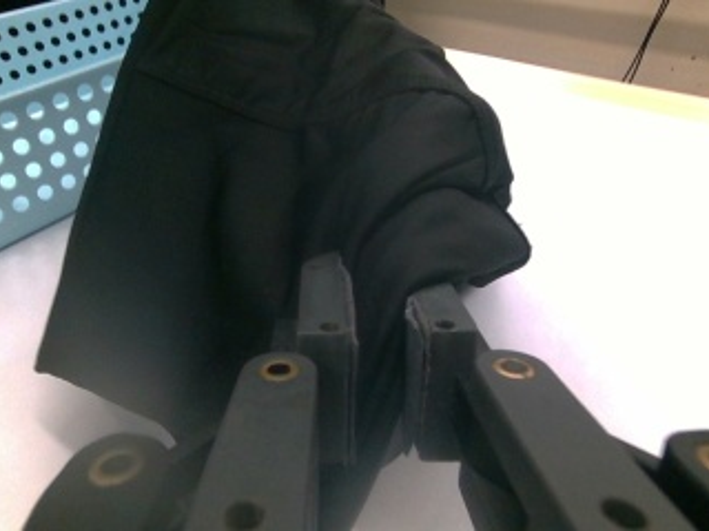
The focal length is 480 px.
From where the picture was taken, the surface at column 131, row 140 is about 154 millimeters away.
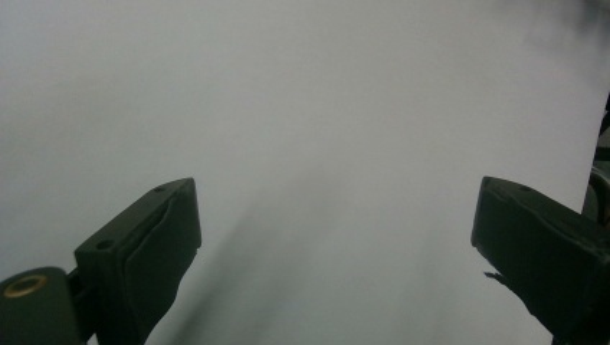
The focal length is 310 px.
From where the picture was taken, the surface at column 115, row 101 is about 152 millimeters away.
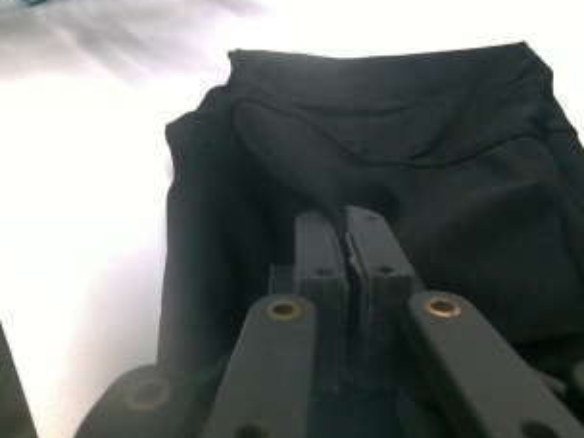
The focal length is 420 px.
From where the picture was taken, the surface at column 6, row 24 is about 356 millimeters away.
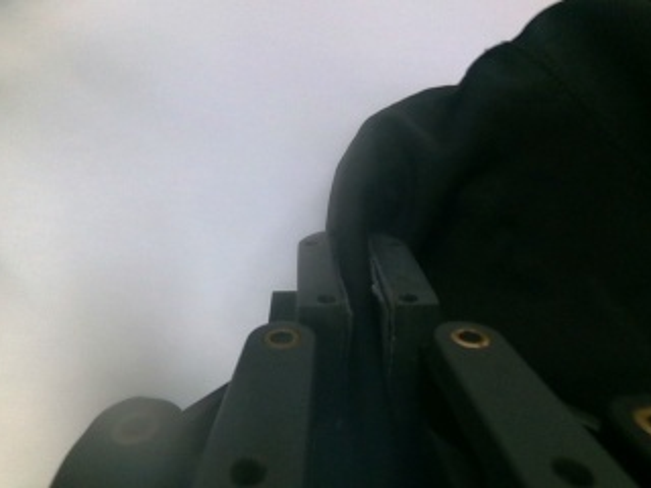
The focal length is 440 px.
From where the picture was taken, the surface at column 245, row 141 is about 151 millimeters away.
